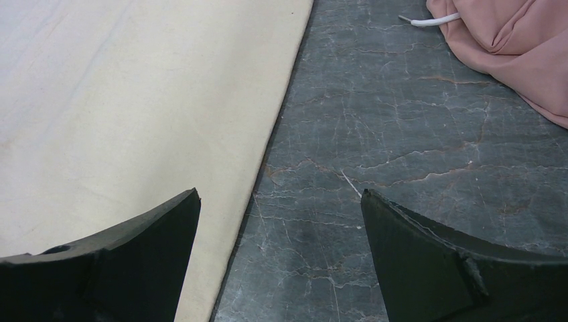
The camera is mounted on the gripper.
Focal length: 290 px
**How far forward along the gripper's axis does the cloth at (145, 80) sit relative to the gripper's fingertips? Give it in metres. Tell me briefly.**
Estimated 0.191 meters.

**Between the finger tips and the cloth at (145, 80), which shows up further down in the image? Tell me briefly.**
In the image, the finger tips appear further down.

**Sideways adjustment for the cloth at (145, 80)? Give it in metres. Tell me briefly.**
0.152 meters left, roughly.

